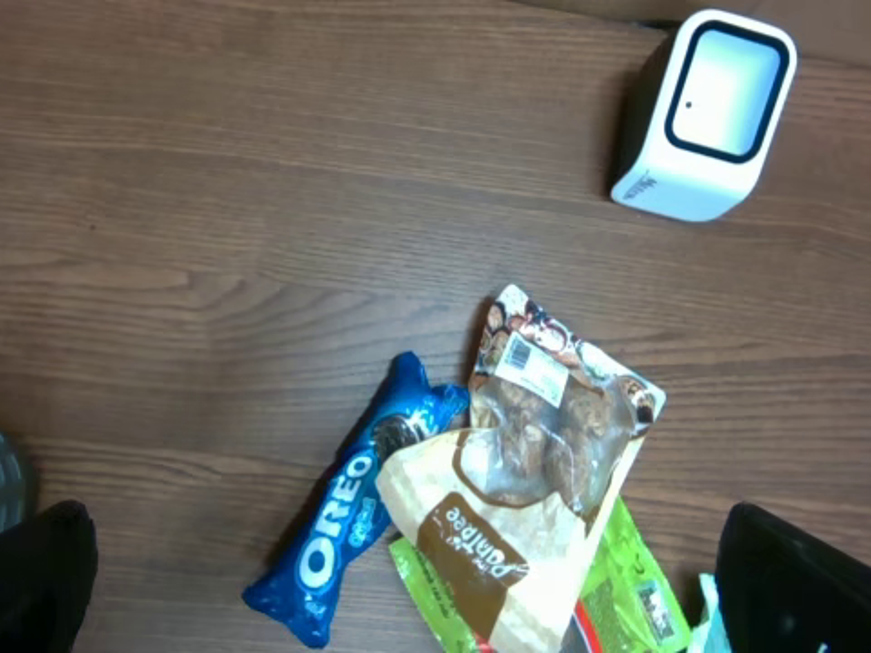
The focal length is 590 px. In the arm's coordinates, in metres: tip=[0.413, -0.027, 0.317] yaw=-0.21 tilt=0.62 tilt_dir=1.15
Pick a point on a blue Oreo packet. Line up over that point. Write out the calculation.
Blue Oreo packet: at (293, 595)
Going straight down, the gripper lands at: (325, 442)
Gap right in the picture ~ -0.018 m
Gap up in the picture ~ -0.091 m
Picture right, in the arm's axes = (cos(yaw), sin(yaw)) = (cos(-0.21), sin(-0.21)) = (0.978, -0.208)
Picture up, in the arm's axes = (-sin(yaw), cos(yaw)) = (0.208, 0.978)
Move = gap right * picture right + gap up * picture up = -0.018 * (0.978, -0.208) + (-0.091) * (0.208, 0.978) = (-0.037, -0.085) m
Goal = tip + move = (0.413, -0.027) + (-0.037, -0.085) = (0.376, -0.112) m
Length of the move = sqrt((-0.037)**2 + (-0.085)**2) = 0.093 m
Already lined up (within 0.02 m)? 0.093 >= 0.02, so no
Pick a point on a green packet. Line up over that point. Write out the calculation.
Green packet: at (626, 617)
Going straight down, the gripper lands at: (325, 442)
Gap right in the picture ~ 0.209 m
Gap up in the picture ~ -0.117 m
Picture right, in the arm's axes = (cos(yaw), sin(yaw)) = (cos(-0.21), sin(-0.21)) = (0.978, -0.208)
Picture up, in the arm's axes = (-sin(yaw), cos(yaw)) = (0.208, 0.978)
Move = gap right * picture right + gap up * picture up = 0.209 * (0.978, -0.208) + (-0.117) * (0.208, 0.978) = (0.180, -0.158) m
Goal = tip + move = (0.413, -0.027) + (0.180, -0.158) = (0.593, -0.185) m
Length of the move = sqrt(0.180**2 + (-0.158)**2) = 0.240 m
Already lined up (within 0.02 m)? 0.240 >= 0.02, so no
